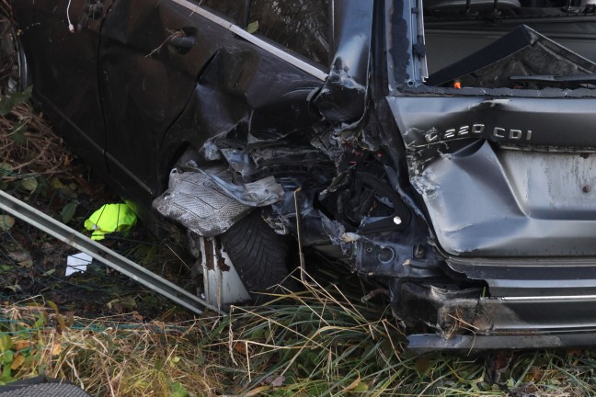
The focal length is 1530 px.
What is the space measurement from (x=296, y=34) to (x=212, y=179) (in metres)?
0.72

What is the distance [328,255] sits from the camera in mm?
6396

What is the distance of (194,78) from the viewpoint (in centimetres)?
638

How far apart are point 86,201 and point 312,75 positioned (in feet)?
13.1

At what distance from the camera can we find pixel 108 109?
7888 millimetres

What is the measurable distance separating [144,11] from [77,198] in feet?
7.91

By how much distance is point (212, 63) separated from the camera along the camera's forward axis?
6232mm

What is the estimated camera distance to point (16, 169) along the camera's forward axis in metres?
8.94

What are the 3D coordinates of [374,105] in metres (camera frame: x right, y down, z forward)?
(0.26, -0.32, 5.18)

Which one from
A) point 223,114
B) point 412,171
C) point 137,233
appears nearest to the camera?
point 412,171

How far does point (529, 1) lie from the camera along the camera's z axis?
363 inches

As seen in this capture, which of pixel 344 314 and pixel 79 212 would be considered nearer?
pixel 344 314

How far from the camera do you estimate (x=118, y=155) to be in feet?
26.1

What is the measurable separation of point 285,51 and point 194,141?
0.75 m

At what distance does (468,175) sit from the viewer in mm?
5122

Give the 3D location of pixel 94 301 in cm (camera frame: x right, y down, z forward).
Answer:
(-99, 50, 740)

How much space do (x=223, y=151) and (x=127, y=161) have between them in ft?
5.99

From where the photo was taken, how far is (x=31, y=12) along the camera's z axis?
31.2ft

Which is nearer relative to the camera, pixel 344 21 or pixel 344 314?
pixel 344 21

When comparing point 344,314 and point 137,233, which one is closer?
point 344,314

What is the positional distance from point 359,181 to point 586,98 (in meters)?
0.87

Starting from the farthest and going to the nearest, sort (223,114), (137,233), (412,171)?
(137,233) > (223,114) > (412,171)

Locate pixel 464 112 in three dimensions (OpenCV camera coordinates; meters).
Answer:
(0.54, -0.28, 5.00)
